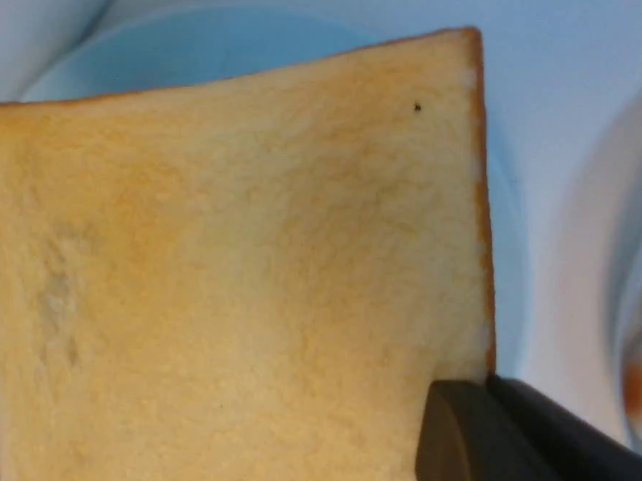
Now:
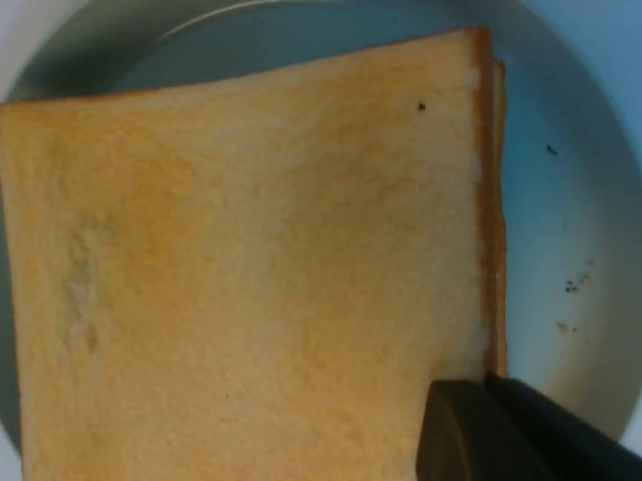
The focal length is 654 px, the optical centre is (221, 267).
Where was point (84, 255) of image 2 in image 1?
moved
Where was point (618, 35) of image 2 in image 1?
out of view
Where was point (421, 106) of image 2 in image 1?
moved
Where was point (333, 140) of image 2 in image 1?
moved
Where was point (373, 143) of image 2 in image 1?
moved
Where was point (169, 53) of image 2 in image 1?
out of view
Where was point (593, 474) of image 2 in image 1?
on the gripper
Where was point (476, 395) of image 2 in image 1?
on the gripper
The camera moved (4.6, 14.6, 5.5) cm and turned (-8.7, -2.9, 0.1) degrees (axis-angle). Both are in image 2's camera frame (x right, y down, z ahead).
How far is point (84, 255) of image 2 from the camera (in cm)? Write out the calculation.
Same point in image 1: it moved, so can't triangulate
Depth by eye: about 14.0 cm
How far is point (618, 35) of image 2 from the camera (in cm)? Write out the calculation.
Same point in image 1: out of view, so can't triangulate
Depth by eye: about 16.4 cm
